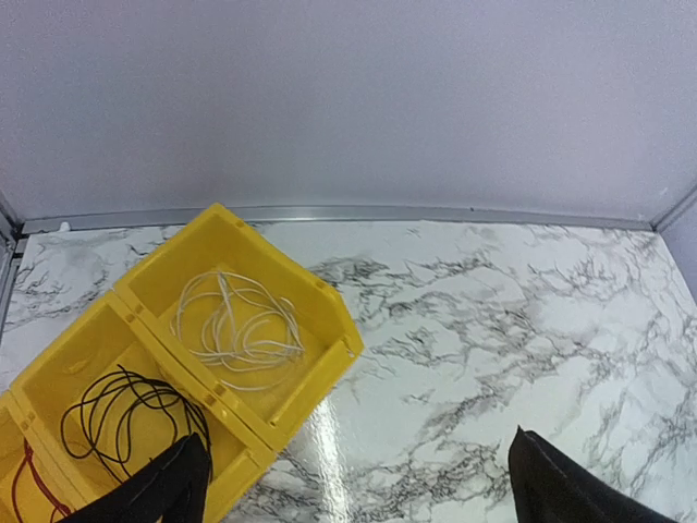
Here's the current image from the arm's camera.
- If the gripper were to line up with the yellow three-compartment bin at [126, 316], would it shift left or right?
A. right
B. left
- B. left
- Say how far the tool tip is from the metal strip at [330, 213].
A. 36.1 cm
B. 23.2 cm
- A. 36.1 cm
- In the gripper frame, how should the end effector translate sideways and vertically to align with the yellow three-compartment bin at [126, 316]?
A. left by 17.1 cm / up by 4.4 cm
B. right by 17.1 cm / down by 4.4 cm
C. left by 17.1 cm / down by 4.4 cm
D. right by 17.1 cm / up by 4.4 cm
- C. left by 17.1 cm / down by 4.4 cm
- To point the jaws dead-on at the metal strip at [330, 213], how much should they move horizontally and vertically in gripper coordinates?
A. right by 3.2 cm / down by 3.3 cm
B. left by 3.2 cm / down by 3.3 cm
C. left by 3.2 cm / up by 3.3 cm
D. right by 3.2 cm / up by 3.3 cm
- B. left by 3.2 cm / down by 3.3 cm
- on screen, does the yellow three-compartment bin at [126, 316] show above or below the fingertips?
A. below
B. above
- B. above
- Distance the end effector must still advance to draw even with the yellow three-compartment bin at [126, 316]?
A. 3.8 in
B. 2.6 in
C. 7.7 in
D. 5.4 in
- D. 5.4 in
